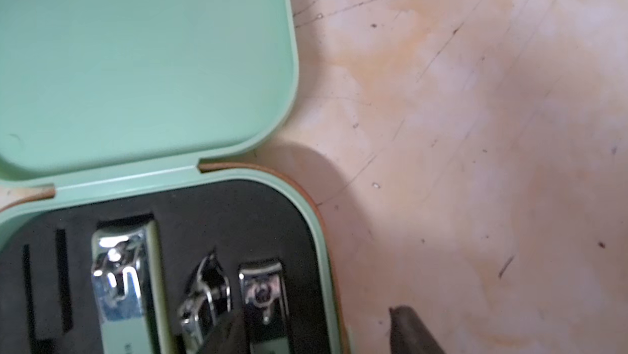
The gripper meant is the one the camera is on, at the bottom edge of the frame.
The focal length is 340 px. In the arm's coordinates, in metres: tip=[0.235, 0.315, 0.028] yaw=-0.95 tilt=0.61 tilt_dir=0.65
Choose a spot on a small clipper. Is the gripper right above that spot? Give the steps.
Small clipper: at (261, 276)
Where the gripper would land: (313, 331)
Gap right in the picture ≈ -0.016 m
Gap up in the picture ≈ 0.016 m
Picture right, in the arm's axes = (cos(yaw), sin(yaw)) = (cos(-0.95), sin(-0.95)) = (0.582, -0.813)
Picture up, in the arm's axes = (-sin(yaw), cos(yaw)) = (0.813, 0.582)
Move = gap right × picture right + gap up × picture up = -0.016 × (0.582, -0.813) + 0.016 × (0.813, 0.582) = (0.004, 0.022) m
New position = tip + move = (0.235, 0.315) + (0.004, 0.022) = (0.239, 0.337) m
Distance to move = √(0.004² + 0.022²) = 0.022 m
Lined up (within 0.02 m)? 0.022 ≥ 0.02, so no
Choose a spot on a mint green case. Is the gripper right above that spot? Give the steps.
Mint green case: at (127, 47)
Where the gripper would land: (313, 331)
Gap right in the picture ≈ -0.062 m
Gap up in the picture ≈ 0.083 m
Picture right, in the arm's axes = (cos(yaw), sin(yaw)) = (cos(-0.95), sin(-0.95)) = (0.582, -0.813)
Picture up, in the arm's axes = (-sin(yaw), cos(yaw)) = (0.813, 0.582)
Move = gap right × picture right + gap up × picture up = -0.062 × (0.582, -0.813) + 0.083 × (0.813, 0.582) = (0.031, 0.099) m
New position = tip + move = (0.235, 0.315) + (0.031, 0.099) = (0.266, 0.414) m
Distance to move = √(0.031² + 0.099²) = 0.104 m
Lined up (within 0.02 m)? 0.104 ≥ 0.02, so no
